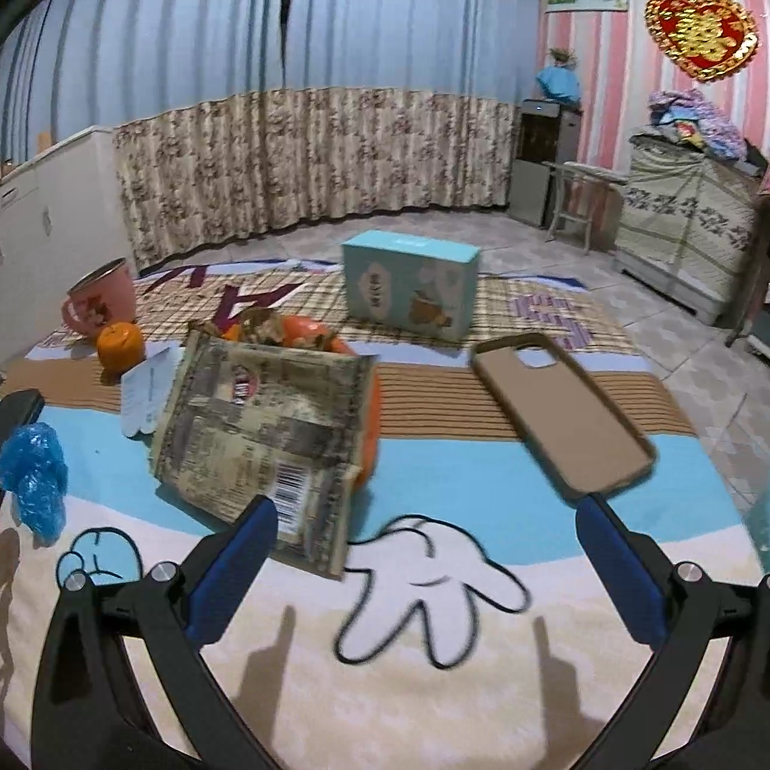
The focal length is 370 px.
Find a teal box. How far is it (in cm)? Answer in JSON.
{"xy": [409, 285], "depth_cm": 27.7}
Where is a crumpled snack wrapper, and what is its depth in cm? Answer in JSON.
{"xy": [264, 427], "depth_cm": 15.8}
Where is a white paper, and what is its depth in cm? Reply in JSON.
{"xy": [146, 391], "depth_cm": 19.2}
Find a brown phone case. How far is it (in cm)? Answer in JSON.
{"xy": [560, 415], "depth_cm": 22.5}
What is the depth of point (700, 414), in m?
0.96
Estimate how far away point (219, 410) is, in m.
0.16
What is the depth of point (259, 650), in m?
0.11
